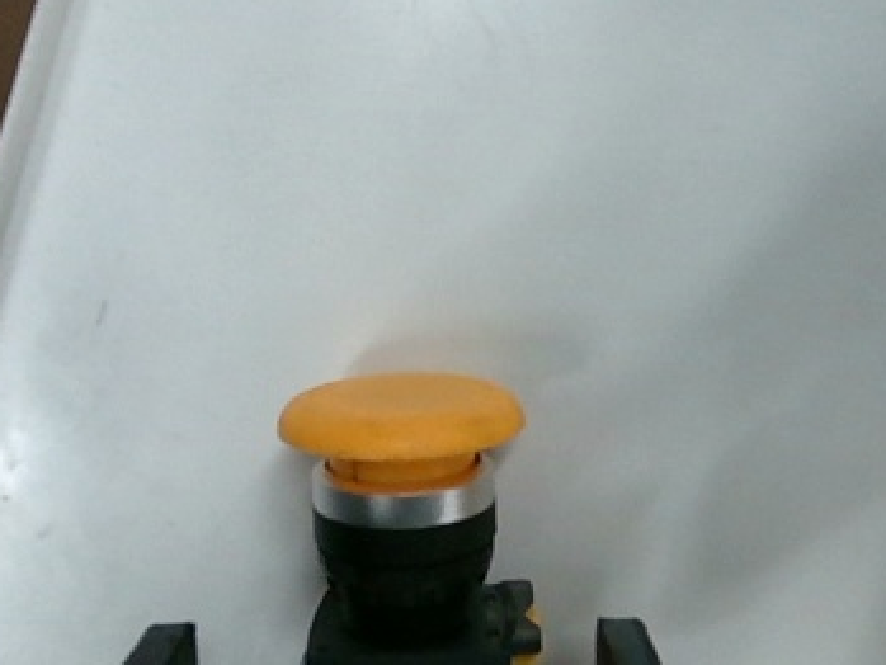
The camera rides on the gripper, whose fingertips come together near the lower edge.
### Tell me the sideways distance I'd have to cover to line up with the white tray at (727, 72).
Close to 0.059 m right.

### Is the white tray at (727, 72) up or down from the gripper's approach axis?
In the gripper's own frame, pointing straight at the white tray at (727, 72) requires the gripper to move up.

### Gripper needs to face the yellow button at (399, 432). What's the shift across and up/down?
Move 0.002 m right and 0.042 m up to align with the yellow button at (399, 432).

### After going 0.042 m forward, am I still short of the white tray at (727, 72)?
Nope.

